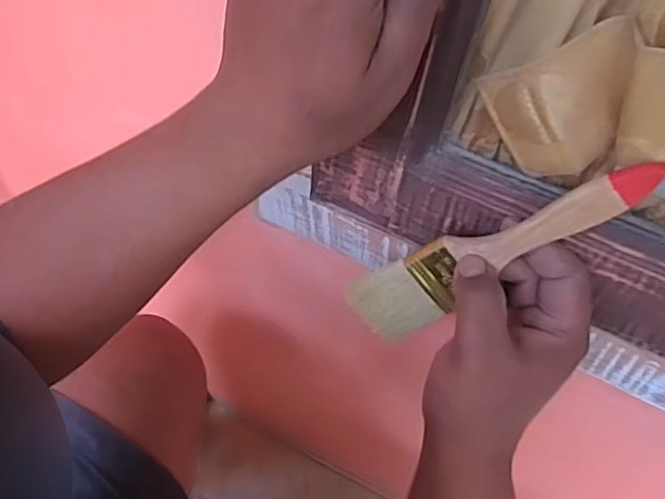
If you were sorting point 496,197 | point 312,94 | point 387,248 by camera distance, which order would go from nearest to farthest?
point 312,94
point 496,197
point 387,248

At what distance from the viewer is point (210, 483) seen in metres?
0.866

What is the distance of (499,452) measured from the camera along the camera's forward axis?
338 millimetres

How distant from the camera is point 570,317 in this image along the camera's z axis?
33.1 cm

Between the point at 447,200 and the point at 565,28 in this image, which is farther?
the point at 447,200

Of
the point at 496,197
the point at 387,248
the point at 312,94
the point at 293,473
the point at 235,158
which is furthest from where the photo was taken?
the point at 293,473

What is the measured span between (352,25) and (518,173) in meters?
0.151

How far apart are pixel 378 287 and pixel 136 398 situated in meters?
0.223

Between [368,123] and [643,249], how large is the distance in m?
0.164

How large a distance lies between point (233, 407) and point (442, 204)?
676 millimetres

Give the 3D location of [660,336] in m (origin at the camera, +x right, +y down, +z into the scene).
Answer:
(0.184, 0.051, 0.359)

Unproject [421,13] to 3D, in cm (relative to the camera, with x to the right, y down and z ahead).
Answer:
(3.4, -9.2, 24.6)

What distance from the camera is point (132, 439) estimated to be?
44.4cm

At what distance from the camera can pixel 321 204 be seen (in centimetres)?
42.1

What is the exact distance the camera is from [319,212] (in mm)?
430

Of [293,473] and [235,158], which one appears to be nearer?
[235,158]

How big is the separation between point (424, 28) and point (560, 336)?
7.02 inches

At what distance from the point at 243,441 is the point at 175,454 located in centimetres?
43.7

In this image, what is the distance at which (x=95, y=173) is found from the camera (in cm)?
29.6

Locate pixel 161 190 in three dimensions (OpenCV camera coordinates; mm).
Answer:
(-86, -29, 290)

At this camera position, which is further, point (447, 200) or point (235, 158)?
point (447, 200)

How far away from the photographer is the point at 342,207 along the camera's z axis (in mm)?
412

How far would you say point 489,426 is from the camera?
0.326 meters
